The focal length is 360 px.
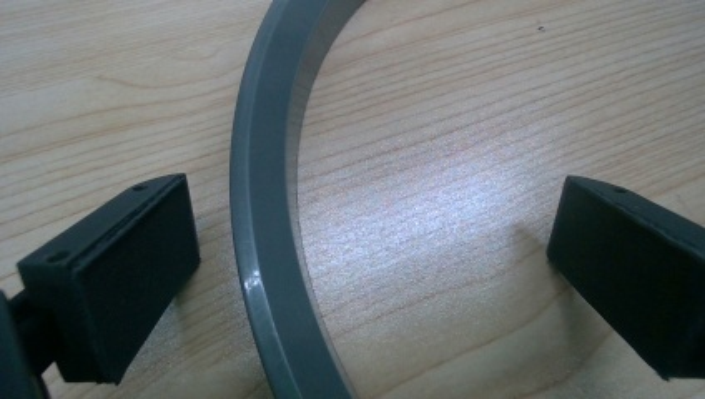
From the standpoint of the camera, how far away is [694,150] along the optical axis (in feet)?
0.363

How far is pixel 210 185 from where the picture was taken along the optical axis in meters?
0.103

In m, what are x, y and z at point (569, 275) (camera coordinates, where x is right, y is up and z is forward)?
(0.051, -0.018, 0.085)

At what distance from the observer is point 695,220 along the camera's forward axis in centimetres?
10.2

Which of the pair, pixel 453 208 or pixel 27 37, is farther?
pixel 27 37

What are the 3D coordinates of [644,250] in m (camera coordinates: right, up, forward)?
(0.050, -0.009, 0.062)

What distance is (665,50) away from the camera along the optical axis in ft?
0.414

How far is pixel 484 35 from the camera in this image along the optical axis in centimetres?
12.7

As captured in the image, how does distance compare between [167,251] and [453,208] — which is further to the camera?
[453,208]

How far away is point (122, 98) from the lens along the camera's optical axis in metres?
0.113

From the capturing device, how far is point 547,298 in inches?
3.65

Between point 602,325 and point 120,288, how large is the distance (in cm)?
10.8

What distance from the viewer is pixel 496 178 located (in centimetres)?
10.5

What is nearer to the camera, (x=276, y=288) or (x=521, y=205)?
(x=276, y=288)

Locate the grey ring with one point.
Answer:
[261,225]

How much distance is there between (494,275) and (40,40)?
0.536 feet

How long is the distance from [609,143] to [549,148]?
2.0cm
